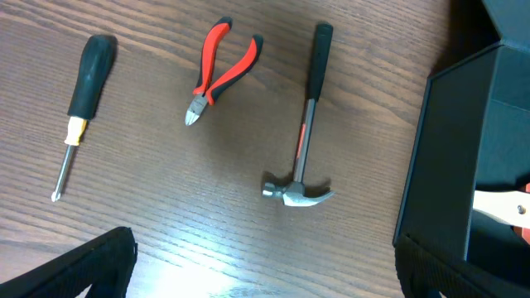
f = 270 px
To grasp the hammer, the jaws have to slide right.
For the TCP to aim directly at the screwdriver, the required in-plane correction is fifteen centimetres to the left and four centimetres up.
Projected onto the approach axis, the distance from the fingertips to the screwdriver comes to eighteen centimetres.
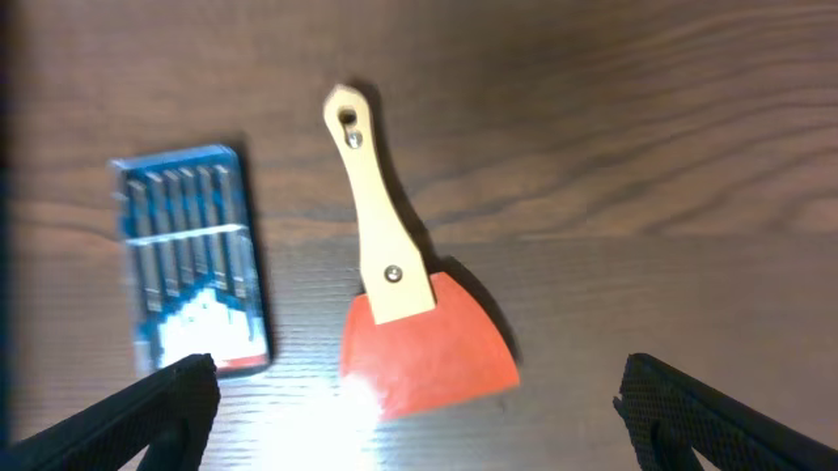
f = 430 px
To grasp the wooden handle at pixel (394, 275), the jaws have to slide left.
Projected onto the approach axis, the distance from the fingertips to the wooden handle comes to thirteen centimetres.
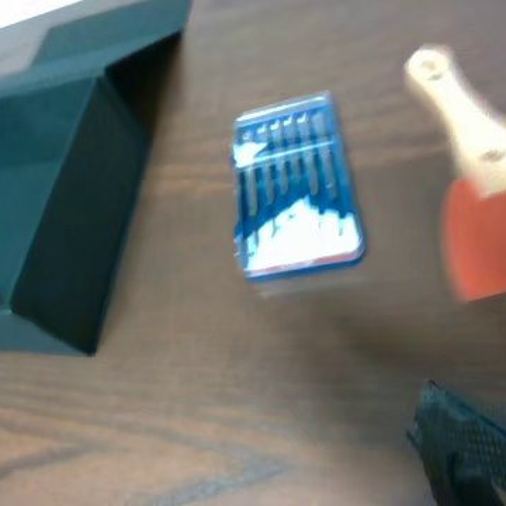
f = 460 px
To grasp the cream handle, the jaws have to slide right.
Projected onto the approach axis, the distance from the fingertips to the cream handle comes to eighteen centimetres.
